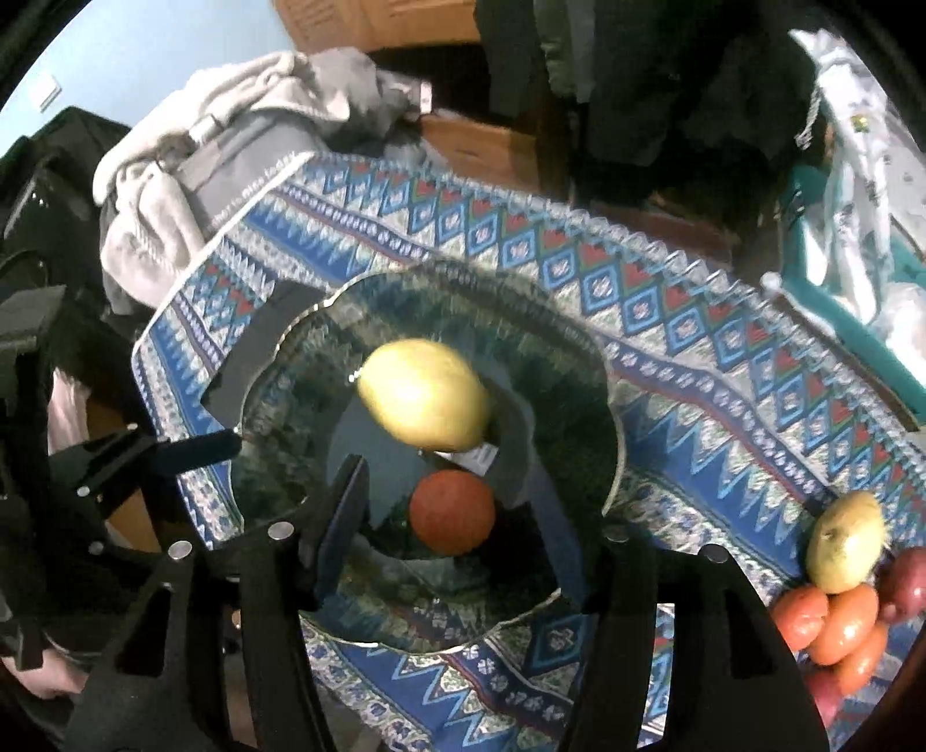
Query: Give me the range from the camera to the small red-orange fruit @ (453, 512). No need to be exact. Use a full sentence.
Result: Looking through the camera, the small red-orange fruit @ (453, 512) is about 7 in away.
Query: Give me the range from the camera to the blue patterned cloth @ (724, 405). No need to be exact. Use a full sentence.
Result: Looking through the camera, the blue patterned cloth @ (724, 405) is about 7 in away.
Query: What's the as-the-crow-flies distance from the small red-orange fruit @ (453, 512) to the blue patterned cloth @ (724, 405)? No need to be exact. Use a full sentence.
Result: distance from the small red-orange fruit @ (453, 512) to the blue patterned cloth @ (724, 405) is roughly 7 in
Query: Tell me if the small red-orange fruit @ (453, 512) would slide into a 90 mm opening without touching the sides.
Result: Yes
